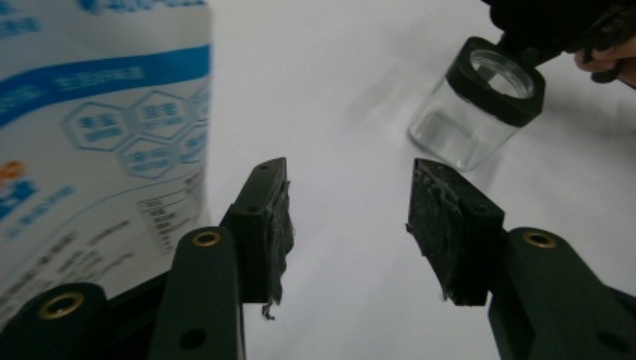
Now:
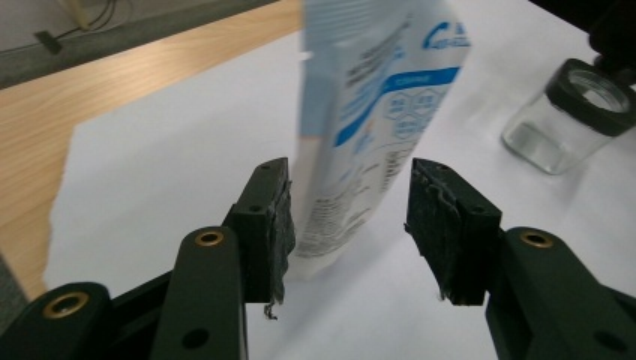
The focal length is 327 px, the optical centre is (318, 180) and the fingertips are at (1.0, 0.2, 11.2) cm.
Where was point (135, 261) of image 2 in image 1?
out of view
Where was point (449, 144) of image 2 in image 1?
[353, 143]
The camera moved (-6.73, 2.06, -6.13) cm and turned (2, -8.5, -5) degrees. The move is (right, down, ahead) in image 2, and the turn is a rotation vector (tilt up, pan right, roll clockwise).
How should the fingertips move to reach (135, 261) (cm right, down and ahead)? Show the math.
In image 1: out of view, so can't triangulate
Depth by eye ≈ 21.3 cm
Right of the camera = (x - centre x) · depth / focal length = (135 - 318) · 21.3 / 327 = -11.9 cm
Down from the camera = (y - centre y) · depth / focal length = (261 - 180) · 21.3 / 327 = 5.3 cm
Offset = (right, down, depth) - fingertips = (-11.9, 5.3, 21.3) - (1.0, 0.2, 11.2) = (-12.9, 5.1, 10.1) cm
Between the fingers? no
